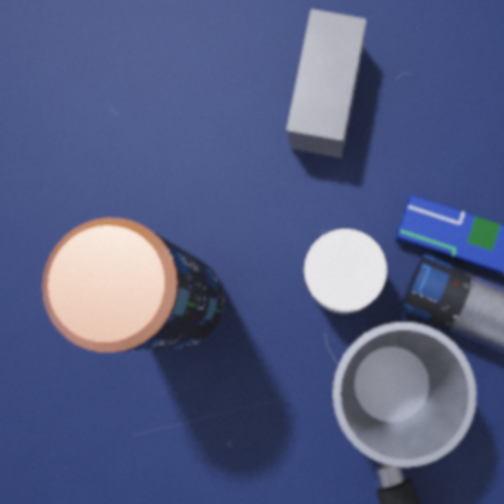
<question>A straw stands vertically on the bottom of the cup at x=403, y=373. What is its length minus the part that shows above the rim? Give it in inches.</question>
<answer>3 inches</answer>
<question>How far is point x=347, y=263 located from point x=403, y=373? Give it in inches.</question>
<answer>3 inches</answer>
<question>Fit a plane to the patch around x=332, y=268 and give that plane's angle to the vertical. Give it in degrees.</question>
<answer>90°</answer>
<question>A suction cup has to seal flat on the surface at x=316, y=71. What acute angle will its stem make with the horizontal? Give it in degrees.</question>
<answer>90°</answer>
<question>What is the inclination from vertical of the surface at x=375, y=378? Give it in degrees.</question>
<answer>90°</answer>
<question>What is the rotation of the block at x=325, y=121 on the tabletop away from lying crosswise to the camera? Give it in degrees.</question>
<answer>79°</answer>
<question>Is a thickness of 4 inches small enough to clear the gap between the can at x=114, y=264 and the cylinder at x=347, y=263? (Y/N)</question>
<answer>N</answer>
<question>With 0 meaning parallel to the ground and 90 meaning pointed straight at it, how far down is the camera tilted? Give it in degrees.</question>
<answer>81°</answer>
